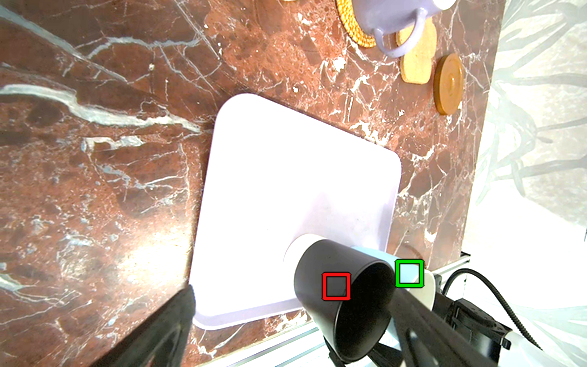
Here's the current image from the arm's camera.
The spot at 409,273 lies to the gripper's right.
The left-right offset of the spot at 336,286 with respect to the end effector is 4 cm right.
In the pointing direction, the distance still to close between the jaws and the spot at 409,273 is 10 cm.
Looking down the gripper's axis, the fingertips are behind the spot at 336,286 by 6 cm.
